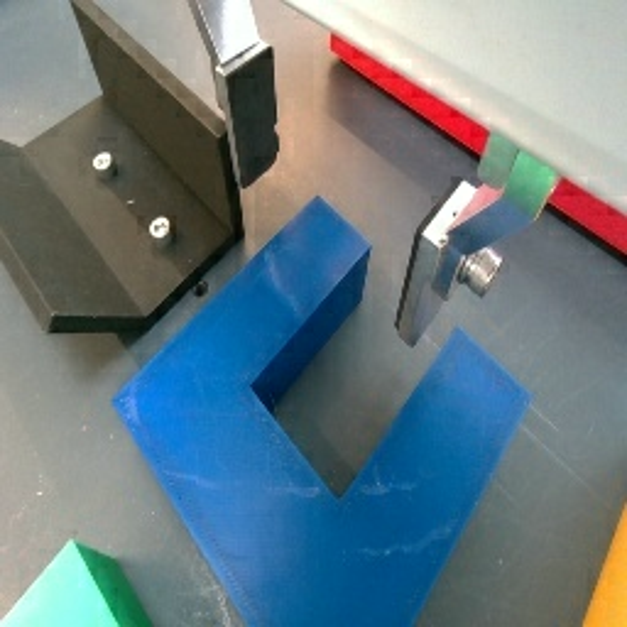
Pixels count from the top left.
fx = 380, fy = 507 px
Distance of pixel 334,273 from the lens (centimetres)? 14.7 centimetres
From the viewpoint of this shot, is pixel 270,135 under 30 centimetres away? yes
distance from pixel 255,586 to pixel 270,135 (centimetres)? 13.4 centimetres
